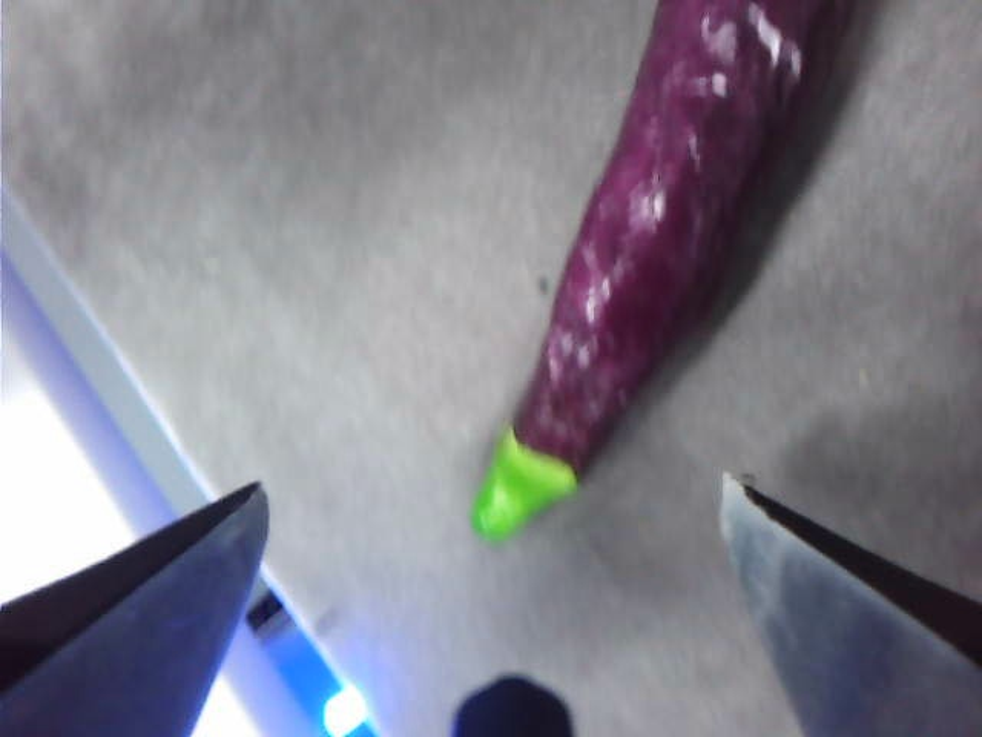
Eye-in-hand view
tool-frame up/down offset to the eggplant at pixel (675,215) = up: 49 mm
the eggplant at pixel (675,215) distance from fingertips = 69 mm
